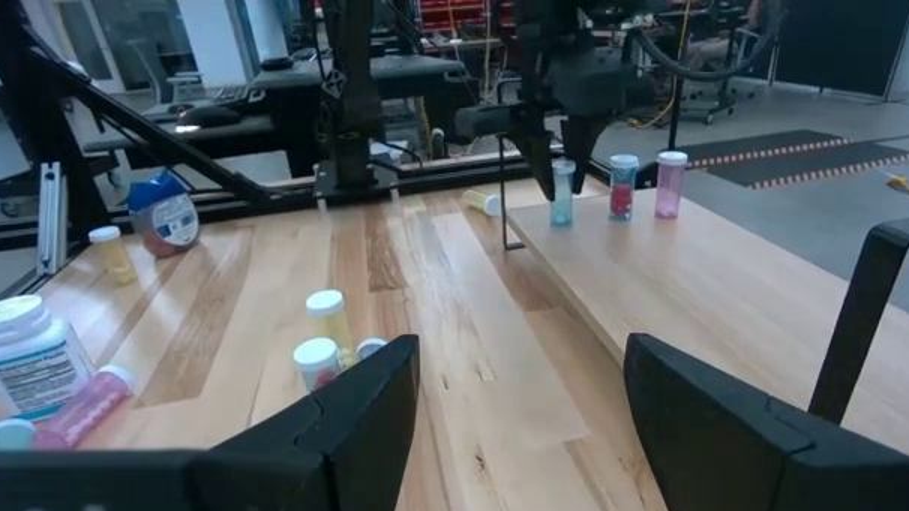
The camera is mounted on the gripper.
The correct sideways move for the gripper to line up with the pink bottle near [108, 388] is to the left.
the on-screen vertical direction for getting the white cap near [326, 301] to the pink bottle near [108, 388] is down
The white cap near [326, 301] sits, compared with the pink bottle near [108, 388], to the right in the photo.
